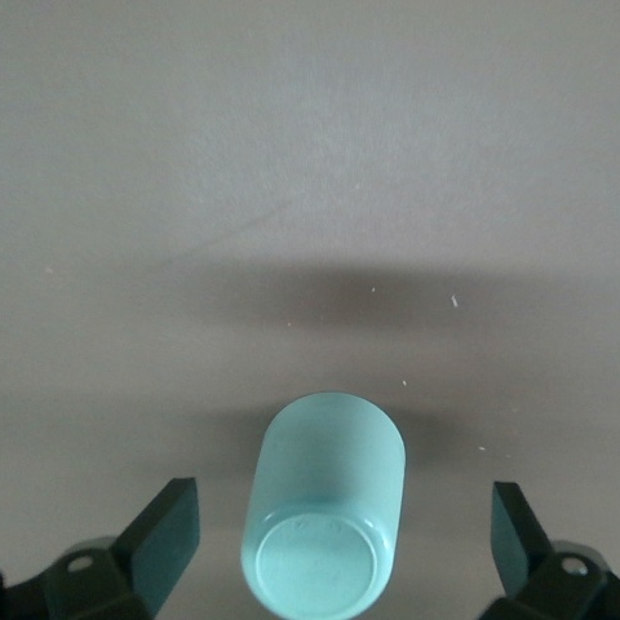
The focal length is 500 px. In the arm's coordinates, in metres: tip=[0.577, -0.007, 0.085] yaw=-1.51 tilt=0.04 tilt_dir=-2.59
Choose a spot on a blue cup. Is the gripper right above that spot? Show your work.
Blue cup: at (326, 497)
Where the gripper would land: (355, 418)
Error right in the image ≈ -0.008 m
Error up in the image ≈ -0.007 m
Image right, in the arm's axes = (cos(yaw), sin(yaw)) = (cos(-1.51), sin(-1.51)) = (0.061, -0.998)
Image up, in the arm's axes = (-sin(yaw), cos(yaw)) = (0.998, 0.061)
Move = error right × image right + error up × image up = -0.008 × (0.061, -0.998) + (-0.007) × (0.998, 0.061) = (-0.007, 0.008) m
Target = tip + move = (0.577, -0.007) + (-0.007, 0.008) = (0.570, 0.001) m
Length of the move = √((-0.007)² + 0.008²) = 0.011 m
Lined up (within 0.02 m)? 0.011 < 0.02, so yes
